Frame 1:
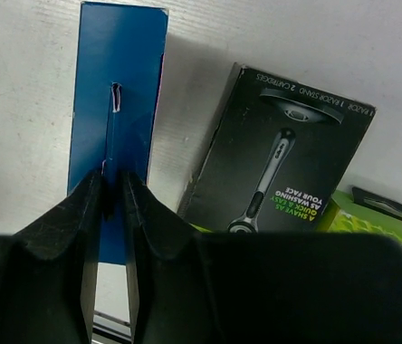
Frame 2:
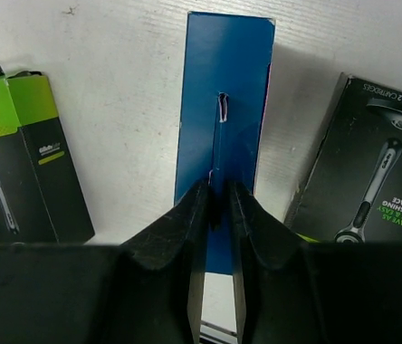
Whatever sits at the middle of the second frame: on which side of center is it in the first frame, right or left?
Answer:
left
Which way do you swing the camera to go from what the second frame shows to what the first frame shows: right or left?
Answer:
right
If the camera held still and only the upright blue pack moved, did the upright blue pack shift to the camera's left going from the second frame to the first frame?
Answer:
yes
